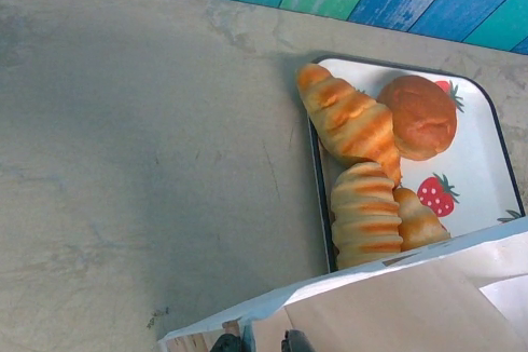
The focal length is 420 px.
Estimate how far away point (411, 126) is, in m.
0.44
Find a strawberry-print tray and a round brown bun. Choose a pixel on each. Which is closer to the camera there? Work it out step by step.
Strawberry-print tray: at (468, 185), depth ~ 49.0 cm
Round brown bun: at (425, 119), depth ~ 43.6 cm
Depths: 43.6 < 49.0
Closer to the camera: round brown bun
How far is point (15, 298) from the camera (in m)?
0.31
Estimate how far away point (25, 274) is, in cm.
31.5
